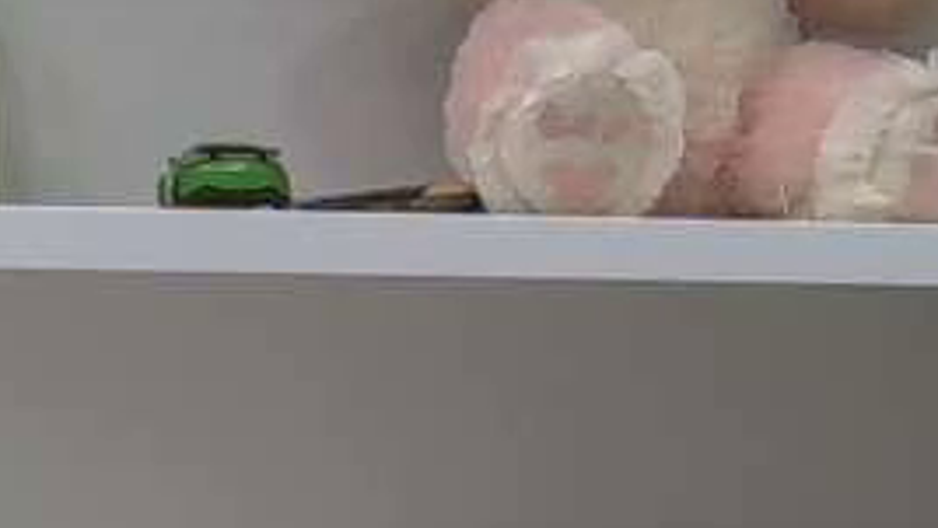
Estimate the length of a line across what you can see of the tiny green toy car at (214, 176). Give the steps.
Real span ≈ 4.1 cm
Endpoints: (162, 176), (288, 176)
Span in pixels = 288 - 162 = 126 px
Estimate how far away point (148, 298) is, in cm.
48.1
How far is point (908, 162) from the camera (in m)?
0.44
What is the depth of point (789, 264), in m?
0.39
